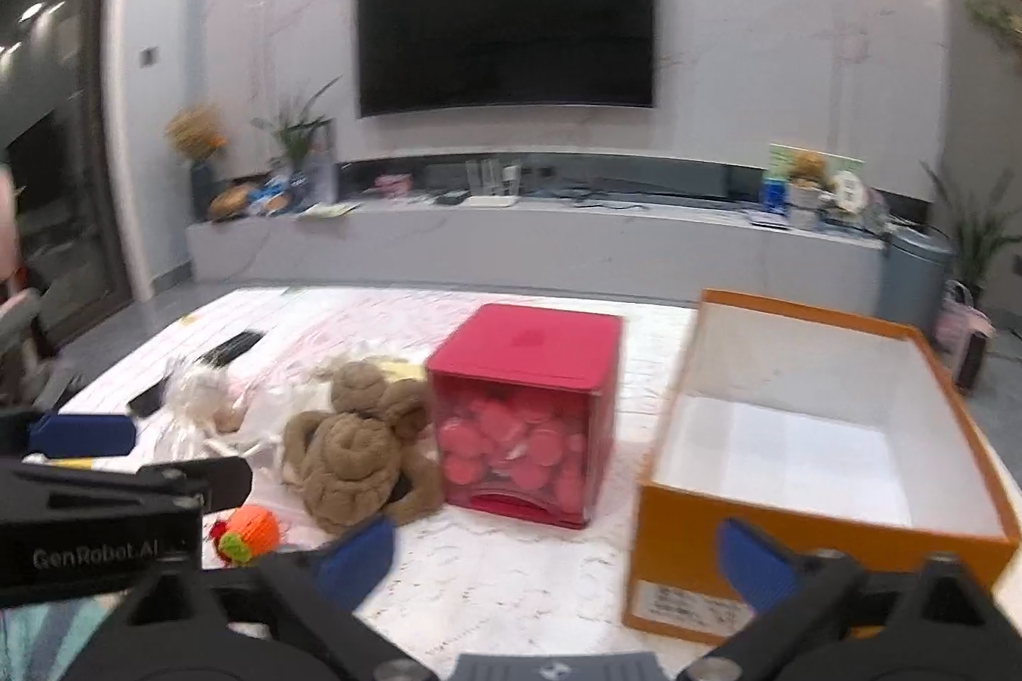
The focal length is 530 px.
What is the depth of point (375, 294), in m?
0.763
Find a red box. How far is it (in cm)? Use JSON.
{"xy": [526, 381], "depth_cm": 31.6}
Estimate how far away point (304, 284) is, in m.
2.061
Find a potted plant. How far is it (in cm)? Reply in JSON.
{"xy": [979, 237], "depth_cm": 146.3}
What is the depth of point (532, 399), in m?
0.326
